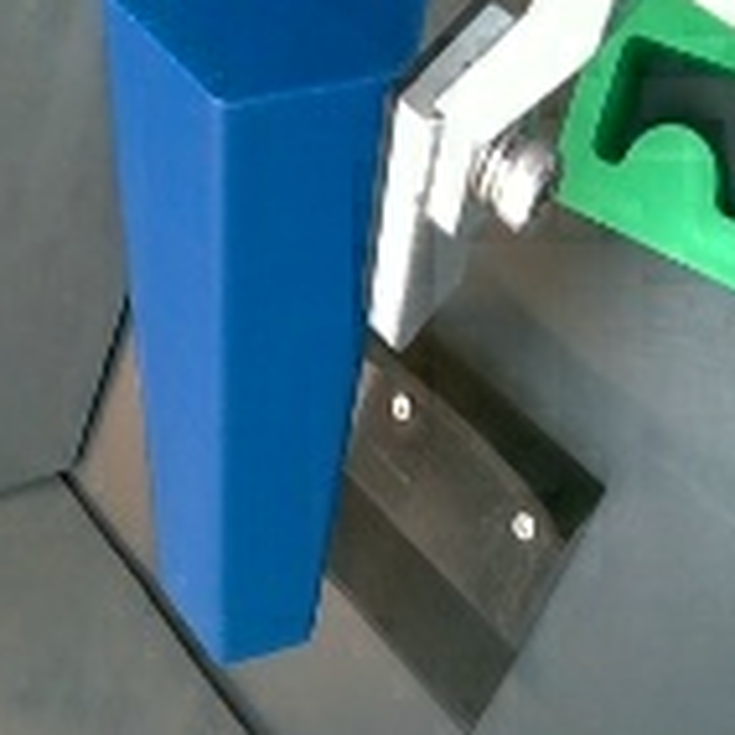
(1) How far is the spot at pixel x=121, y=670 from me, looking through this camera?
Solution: 51.6 centimeters
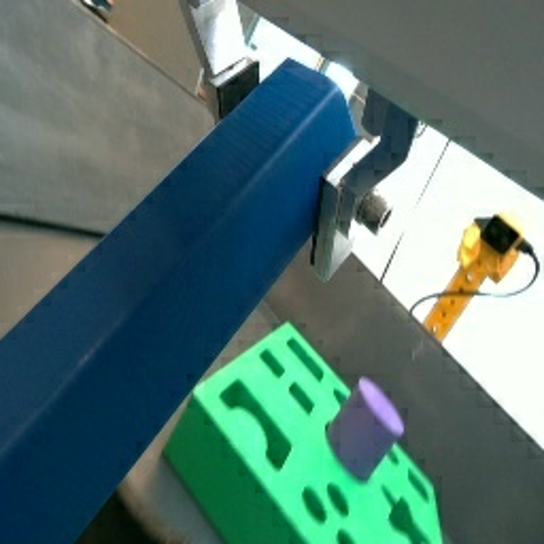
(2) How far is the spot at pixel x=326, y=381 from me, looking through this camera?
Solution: 40.0 centimeters
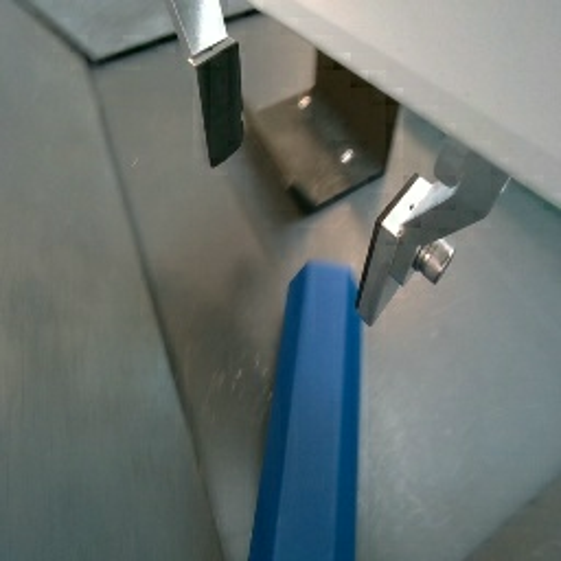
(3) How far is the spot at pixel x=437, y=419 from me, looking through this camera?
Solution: 21.5 centimeters
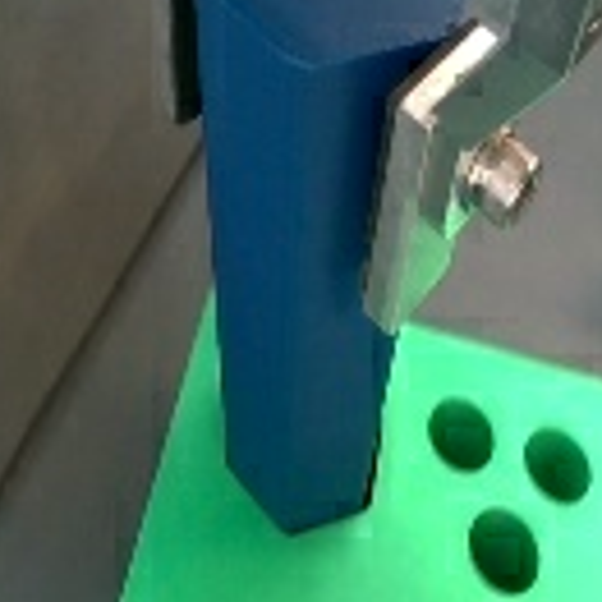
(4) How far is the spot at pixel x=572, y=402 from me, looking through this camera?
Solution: 25.1 centimeters
